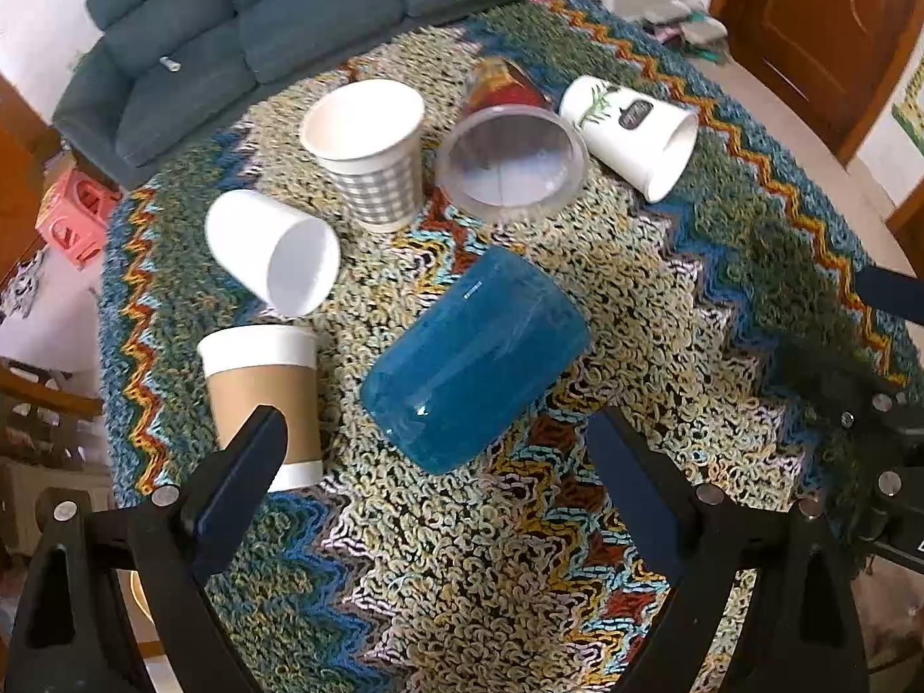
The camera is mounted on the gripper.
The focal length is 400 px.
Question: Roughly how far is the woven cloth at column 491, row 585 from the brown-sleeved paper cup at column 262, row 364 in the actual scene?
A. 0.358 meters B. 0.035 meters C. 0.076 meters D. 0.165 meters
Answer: D

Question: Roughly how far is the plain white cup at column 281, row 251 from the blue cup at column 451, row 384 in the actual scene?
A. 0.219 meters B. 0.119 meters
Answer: B

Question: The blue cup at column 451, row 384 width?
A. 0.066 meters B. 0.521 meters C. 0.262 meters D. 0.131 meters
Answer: A

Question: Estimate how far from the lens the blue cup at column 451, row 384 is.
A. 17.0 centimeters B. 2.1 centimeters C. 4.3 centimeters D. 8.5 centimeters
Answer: A

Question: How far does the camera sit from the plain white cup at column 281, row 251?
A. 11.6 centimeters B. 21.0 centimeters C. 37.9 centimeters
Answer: B

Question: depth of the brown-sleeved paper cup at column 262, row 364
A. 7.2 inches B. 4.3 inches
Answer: A

